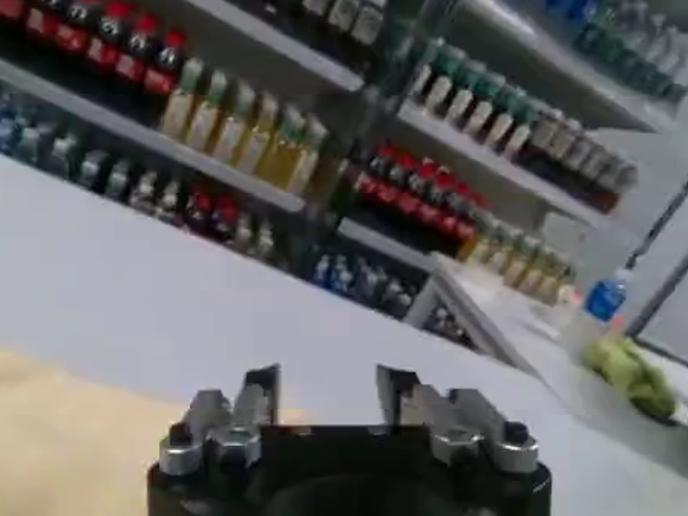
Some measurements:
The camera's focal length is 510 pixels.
The photo places the surface at (635, 2) at a depth of 1.6 m.
The estimated distance from the surface at (60, 388) to the surface at (572, 54) is 1.7 m.
From the viewpoint of this photo, the surface at (60, 388) is 0.3 m away.
Of the surface at (316, 26) and the surface at (612, 308), the lower depth value goes to the surface at (612, 308).
In camera coordinates, the surface at (448, 225) has a depth of 1.6 m.
As the crow flies, the surface at (316, 26) to the surface at (477, 111) is 0.5 m.
